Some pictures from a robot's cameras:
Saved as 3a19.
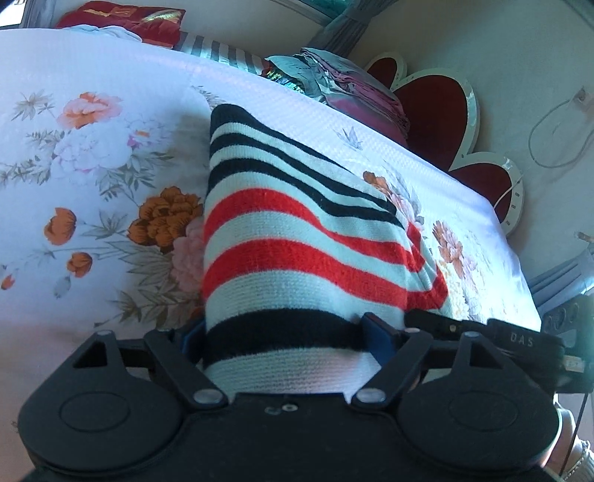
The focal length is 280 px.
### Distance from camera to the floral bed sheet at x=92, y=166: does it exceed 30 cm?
No

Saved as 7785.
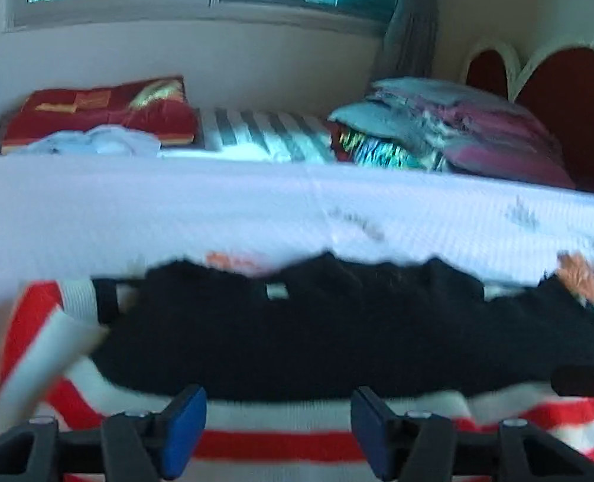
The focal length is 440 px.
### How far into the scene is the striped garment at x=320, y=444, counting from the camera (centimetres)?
17.6 cm

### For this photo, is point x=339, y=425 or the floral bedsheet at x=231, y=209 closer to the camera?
Point x=339, y=425

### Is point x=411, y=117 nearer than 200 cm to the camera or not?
Yes

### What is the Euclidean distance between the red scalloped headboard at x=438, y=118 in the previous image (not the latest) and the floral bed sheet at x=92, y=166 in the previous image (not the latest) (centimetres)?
142.7 cm

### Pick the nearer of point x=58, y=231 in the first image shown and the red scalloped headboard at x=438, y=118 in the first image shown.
Point x=58, y=231 in the first image shown

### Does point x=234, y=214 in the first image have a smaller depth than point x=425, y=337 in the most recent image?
Yes

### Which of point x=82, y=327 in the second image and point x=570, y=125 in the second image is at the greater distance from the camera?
Point x=570, y=125 in the second image

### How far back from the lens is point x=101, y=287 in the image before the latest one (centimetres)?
11.9 cm

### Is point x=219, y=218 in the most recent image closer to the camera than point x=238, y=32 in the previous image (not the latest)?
Yes

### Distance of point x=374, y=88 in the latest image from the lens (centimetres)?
141.4 cm

